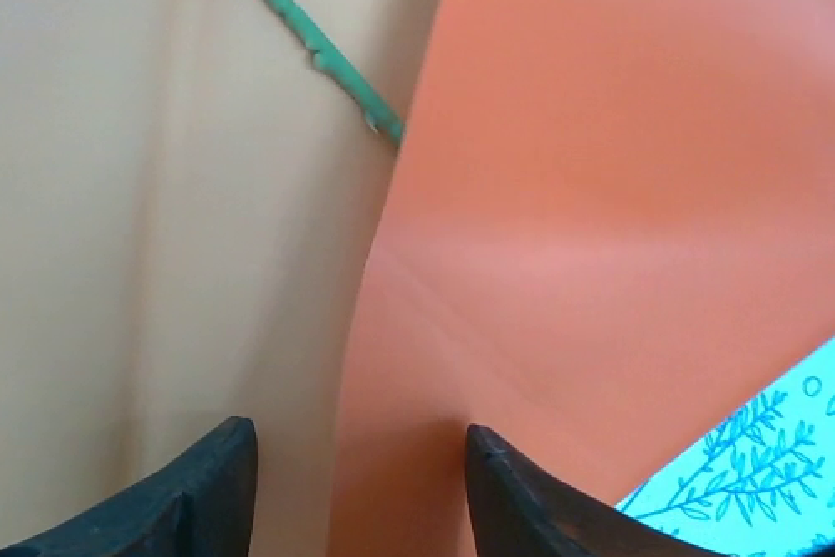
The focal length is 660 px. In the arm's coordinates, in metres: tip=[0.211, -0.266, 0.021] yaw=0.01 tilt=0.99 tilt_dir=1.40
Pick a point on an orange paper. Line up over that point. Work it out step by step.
Orange paper: pixel (640, 209)
Going straight down, the gripper lands at: (353, 434)
Offset right in the image ≈ 0.076 m
Offset up in the image ≈ 0.057 m
Image right, in the arm's axes = (cos(yaw), sin(yaw)) = (cos(0.01), sin(0.01)) = (1.000, 0.010)
Image up, in the arm's axes = (-sin(yaw), cos(yaw)) = (-0.010, 1.000)
Move = offset right × image right + offset up × image up = 0.076 × (1.000, 0.010) + 0.057 × (-0.010, 1.000) = (0.075, 0.058) m
Target = tip + move = (0.211, -0.266) + (0.075, 0.058) = (0.286, -0.208) m
Length of the move = √(0.075² + 0.058²) = 0.095 m
Already lined up (within 0.02 m)? 0.095 ≥ 0.02, so no
